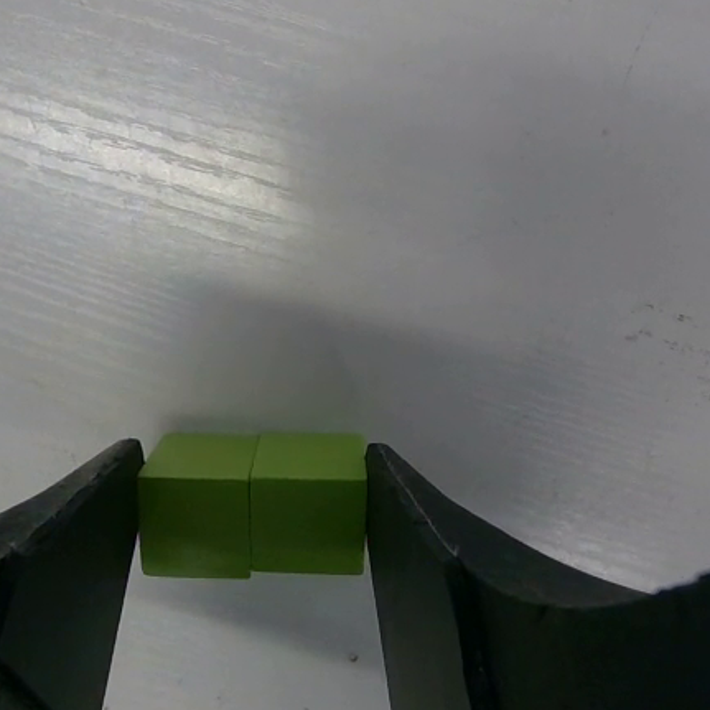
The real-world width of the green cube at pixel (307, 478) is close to 2.4 centimetres.
